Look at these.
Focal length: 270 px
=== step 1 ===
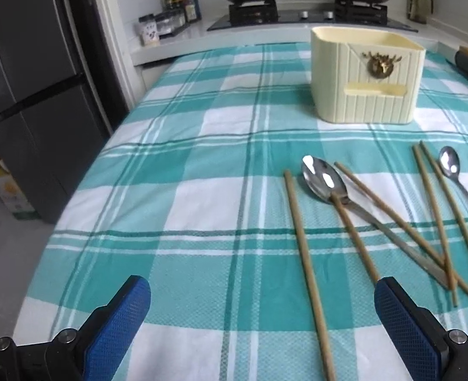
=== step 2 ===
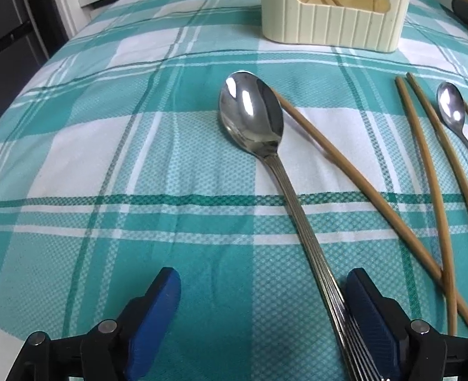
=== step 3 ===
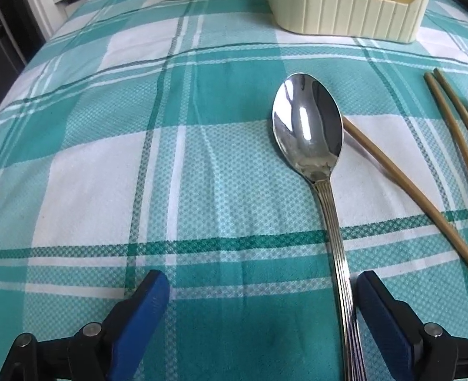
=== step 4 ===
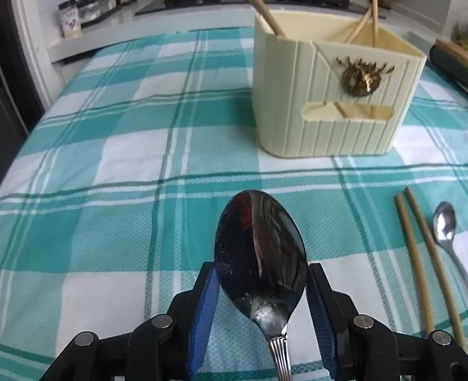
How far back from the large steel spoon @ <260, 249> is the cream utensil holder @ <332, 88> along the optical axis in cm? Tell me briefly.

10.5 centimetres behind.

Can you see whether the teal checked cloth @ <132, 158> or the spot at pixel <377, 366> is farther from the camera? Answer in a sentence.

The teal checked cloth @ <132, 158> is more distant.

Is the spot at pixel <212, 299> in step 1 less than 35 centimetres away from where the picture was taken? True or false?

true

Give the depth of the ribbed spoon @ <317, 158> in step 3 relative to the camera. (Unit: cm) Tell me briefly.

Close to 13.7 centimetres.

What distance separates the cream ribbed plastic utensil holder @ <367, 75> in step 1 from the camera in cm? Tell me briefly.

Close to 30.5 centimetres.

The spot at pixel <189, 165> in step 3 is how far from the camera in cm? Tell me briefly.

Approximately 14.9 centimetres.

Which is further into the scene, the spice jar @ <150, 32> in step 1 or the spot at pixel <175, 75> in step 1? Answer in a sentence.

It's the spice jar @ <150, 32> in step 1.

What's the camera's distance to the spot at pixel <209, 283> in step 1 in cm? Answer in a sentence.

I'd say 21.7 centimetres.

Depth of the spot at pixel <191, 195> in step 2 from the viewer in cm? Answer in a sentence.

It's roughly 14.7 centimetres from the lens.

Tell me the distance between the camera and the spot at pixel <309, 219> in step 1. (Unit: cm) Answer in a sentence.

It's roughly 24.9 centimetres from the lens.

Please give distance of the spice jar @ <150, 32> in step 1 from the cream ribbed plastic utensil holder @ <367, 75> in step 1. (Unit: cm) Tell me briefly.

Close to 75.3 centimetres.

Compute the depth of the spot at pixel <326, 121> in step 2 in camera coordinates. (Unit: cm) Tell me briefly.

Looks like 17.2 centimetres.

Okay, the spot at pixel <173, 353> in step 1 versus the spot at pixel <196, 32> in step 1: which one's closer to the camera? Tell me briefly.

The spot at pixel <173, 353> in step 1.

